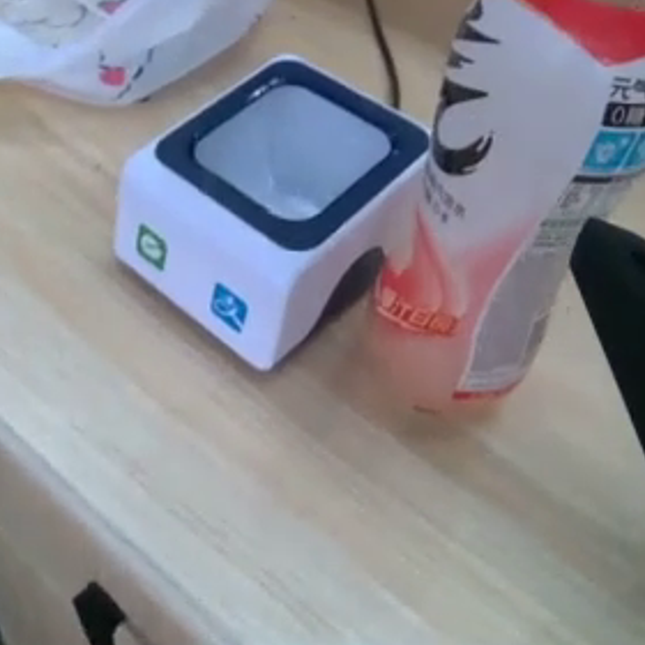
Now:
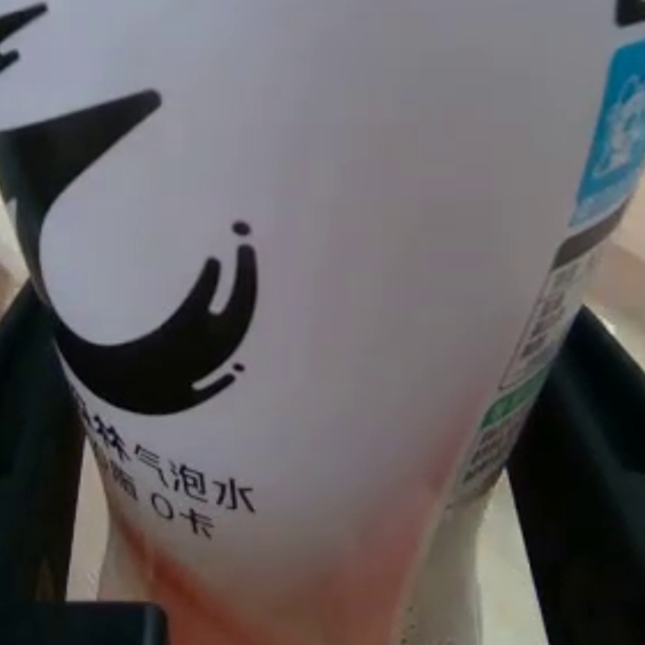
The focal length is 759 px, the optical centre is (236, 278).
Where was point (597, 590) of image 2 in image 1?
on the gripper
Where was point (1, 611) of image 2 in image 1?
on the gripper
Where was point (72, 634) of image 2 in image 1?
on the gripper
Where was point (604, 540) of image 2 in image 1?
on the gripper
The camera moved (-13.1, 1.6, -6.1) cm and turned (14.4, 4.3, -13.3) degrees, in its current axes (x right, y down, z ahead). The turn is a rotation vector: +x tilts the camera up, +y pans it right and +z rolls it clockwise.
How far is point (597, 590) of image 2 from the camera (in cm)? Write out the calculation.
Same point in image 1: it moves with the camera, so can't triangulate
Estimated depth ≈ 7.8 cm
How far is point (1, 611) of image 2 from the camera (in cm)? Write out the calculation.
Same point in image 1: it moves with the camera, so can't triangulate
Estimated depth ≈ 6.5 cm
